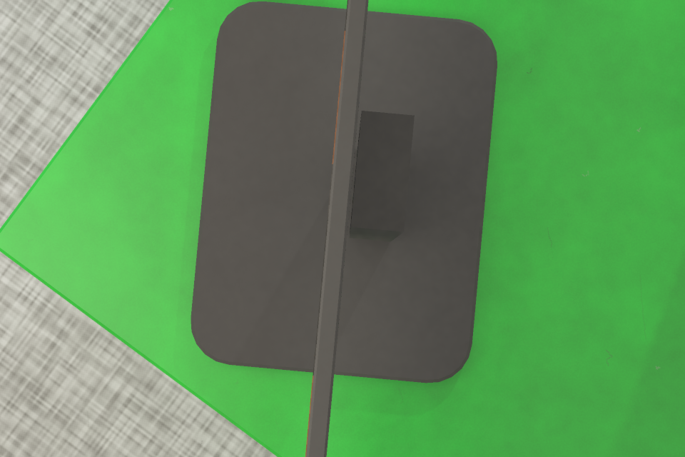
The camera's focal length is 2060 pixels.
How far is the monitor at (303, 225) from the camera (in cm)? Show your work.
Physical span ≈ 16.9 cm
Endpoints: (200, 216), (481, 241)
Span in the image = √((481 - 200)² + (241 - 216)²) = 282 px
Depth = focal length × physical span / span in the image = 2060 × 16.9 / 282 = 123.5 cm
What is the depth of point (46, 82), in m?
1.871
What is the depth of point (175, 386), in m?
1.864
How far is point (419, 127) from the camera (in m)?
1.238
